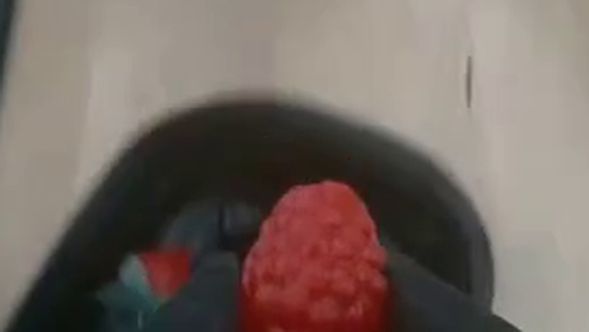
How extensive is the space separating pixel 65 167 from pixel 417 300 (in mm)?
271

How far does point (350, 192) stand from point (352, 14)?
262mm

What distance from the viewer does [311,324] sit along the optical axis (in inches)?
3.65

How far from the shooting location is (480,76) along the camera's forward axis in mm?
332

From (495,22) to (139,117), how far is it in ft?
0.58

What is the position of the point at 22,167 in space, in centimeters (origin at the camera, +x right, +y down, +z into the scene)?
(-13.3, 0.0, 33.1)

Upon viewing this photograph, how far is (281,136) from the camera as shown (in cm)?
27.7

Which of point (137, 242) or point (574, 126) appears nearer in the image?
point (137, 242)

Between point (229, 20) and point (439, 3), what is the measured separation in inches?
4.10

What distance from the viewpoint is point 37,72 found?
1.162ft

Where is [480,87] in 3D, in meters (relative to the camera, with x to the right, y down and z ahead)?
(0.084, -0.036, 0.330)

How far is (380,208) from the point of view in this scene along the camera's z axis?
0.27 meters

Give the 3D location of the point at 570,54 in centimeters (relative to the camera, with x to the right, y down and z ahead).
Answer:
(12.6, -5.1, 33.4)

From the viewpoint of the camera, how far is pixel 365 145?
26.7 cm

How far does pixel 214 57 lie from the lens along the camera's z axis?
0.35 m

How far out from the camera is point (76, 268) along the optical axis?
25.9 cm

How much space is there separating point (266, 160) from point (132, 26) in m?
0.13

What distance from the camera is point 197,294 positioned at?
8.9 cm

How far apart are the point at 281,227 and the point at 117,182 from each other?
18.1cm

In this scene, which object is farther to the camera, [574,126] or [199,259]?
[574,126]
